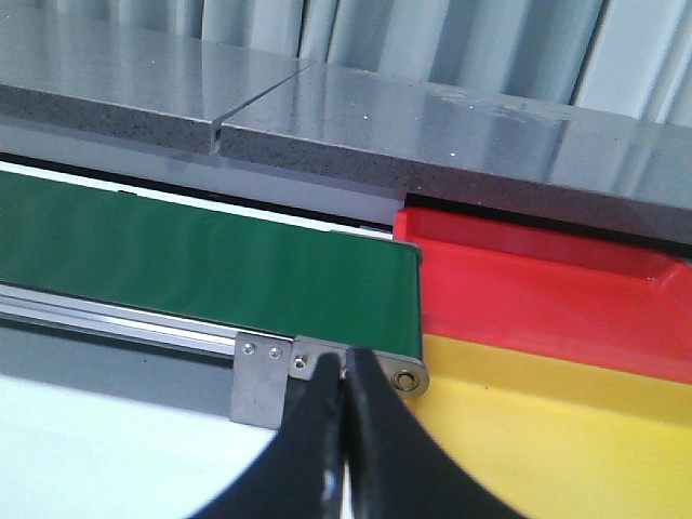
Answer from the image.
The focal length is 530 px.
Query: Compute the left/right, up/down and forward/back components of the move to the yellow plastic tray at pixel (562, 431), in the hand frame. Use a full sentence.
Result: For the tool tip to get to the yellow plastic tray at pixel (562, 431), move it 14.7 centimeters to the right, 17.7 centimeters down and 20.4 centimeters forward.
